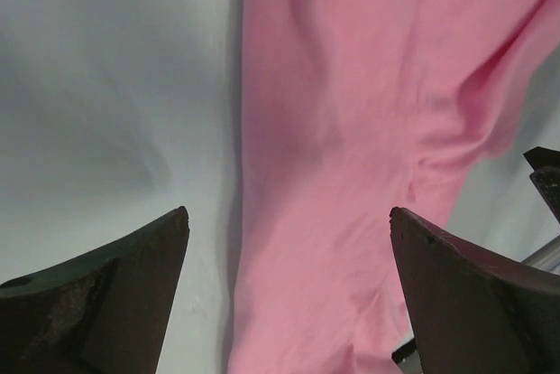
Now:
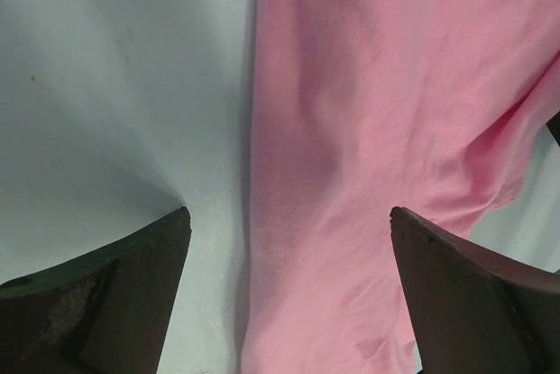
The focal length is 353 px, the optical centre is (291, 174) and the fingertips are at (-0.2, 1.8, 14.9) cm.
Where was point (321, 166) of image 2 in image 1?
[313, 78]
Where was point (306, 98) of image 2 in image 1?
[296, 1]
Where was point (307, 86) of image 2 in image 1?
out of view
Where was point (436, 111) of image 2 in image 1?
[429, 37]
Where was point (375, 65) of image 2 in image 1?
out of view
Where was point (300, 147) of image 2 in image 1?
[292, 53]
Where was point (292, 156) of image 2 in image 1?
[283, 66]
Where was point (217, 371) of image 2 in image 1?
[210, 312]
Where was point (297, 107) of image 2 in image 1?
[288, 11]
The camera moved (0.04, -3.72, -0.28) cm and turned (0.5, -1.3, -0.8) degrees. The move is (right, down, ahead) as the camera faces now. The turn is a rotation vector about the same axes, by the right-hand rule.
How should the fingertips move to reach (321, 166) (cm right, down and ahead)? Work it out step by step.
Same point in image 1: (313, 78)
Lens distortion: small
With the camera's turn undone = (313, 78) rotated by (-0.5, 1.3, 0.8) degrees = (322, 82)
Disparity in y = 82 - 166 = -84 px
Pixels from centre = 82 - 174 = -92 px
Depth = (focal length · move down - pixels from centre · move ahead) / disparity = (353 · (-3.72) - (-92) · (-0.28)) / (-84) = (-1313.16 - 25.76) / (-84) = -1338.92 / (-84) = 15.9 cm
Right of the camera = (x - centre x) · depth / focal length = (321 - 291) · 15.9 / 353 = 1.4 cm
Down from the camera = (y - centre y) · depth / focal length = (166 - 174) · 15.9 / 353 = -0.4 cm
Offset = (right, down, depth) - fingertips = (1.4, -0.4, 15.9) - (-0.2, 1.8, 14.9) = (1.6, -2.2, 1.0) cm
Would closing now pinch that exact spot? no
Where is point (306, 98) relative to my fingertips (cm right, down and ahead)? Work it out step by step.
Same point in image 1: (296, 1)
Lens distortion: small
With the camera's turn undone = (296, 1) rotated by (-0.5, 1.3, 0.8) degrees = (306, 5)
Disparity in y = 5 - 98 = -93 px
Pixels from centre = 5 - 174 = -169 px
Depth = (focal length · move down - pixels from centre · move ahead) / disparity = (353 · (-3.72) - (-169) · (-0.28)) / (-93) = (-1313.16 - 47.32) / (-93) = -1360.48 / (-93) = 14.6 cm
Right of the camera = (x - centre x) · depth / focal length = (306 - 291) · 14.6 / 353 = 0.6 cm
Down from the camera = (y - centre y) · depth / focal length = (98 - 174) · 14.6 / 353 = -3.1 cm
Offset = (right, down, depth) - fingertips = (0.6, -3.1, 14.6) - (-0.2, 1.8, 14.9) = (0.8, -4.9, -0.3) cm
Would closing now pinch that exact spot? no
